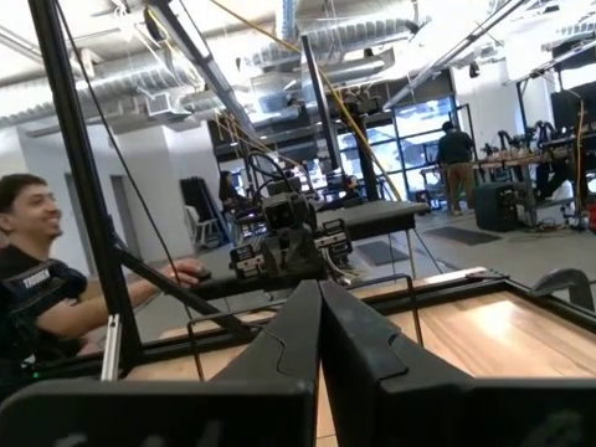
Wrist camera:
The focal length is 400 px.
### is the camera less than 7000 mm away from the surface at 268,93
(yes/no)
Yes

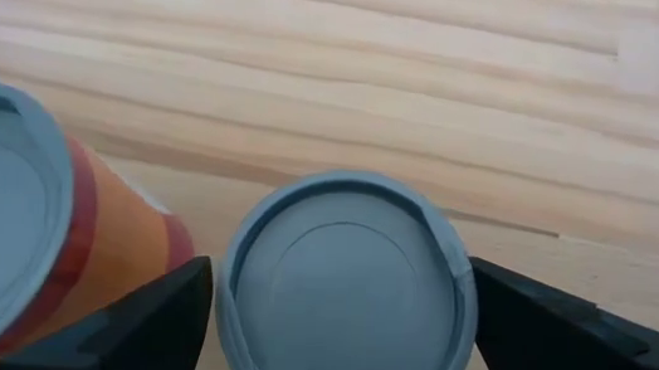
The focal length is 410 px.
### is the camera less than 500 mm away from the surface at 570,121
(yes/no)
Yes

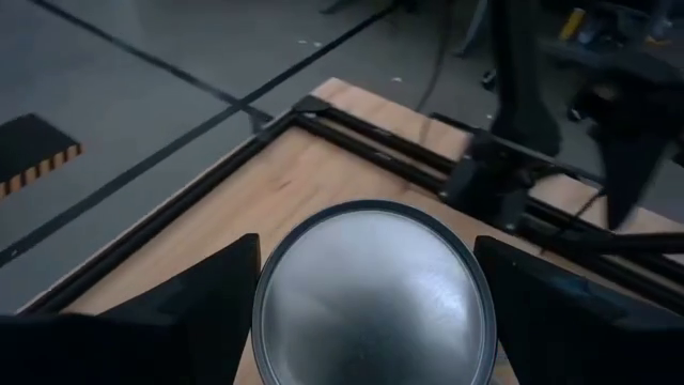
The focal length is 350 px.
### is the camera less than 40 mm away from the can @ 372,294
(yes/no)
No

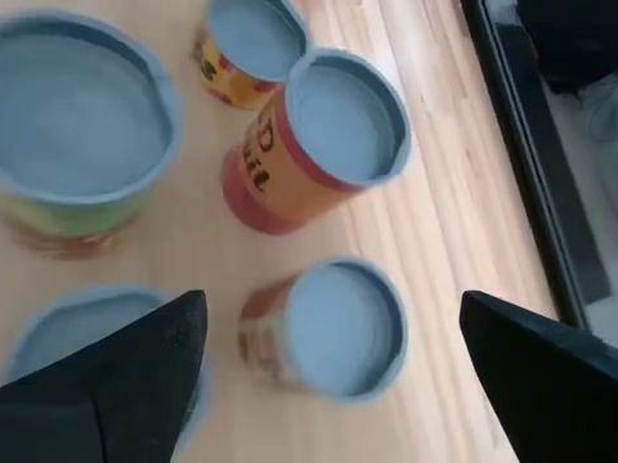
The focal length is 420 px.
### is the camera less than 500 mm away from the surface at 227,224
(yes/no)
Yes

